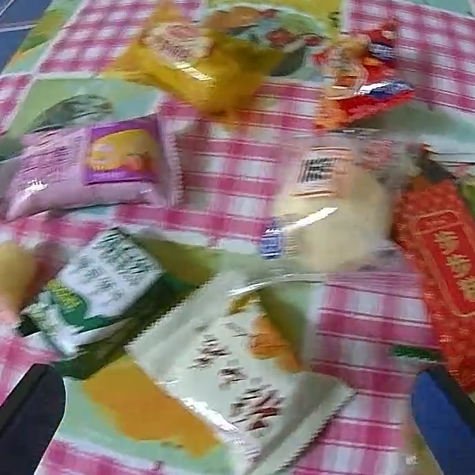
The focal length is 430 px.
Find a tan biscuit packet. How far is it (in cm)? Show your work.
Pixel: (216, 352)
Edge pixels: (197, 414), (283, 337)
Size in the image = √((283 − 197)² + (414 − 337)²) = 115 px
Actual size ≈ 5.2 cm
Depth = focal length × actual size ÷ size in the image = 430 × 5.2 ÷ 115 = 19.4 cm
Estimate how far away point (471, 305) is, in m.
0.18
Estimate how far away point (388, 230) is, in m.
0.19
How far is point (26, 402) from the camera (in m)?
0.08
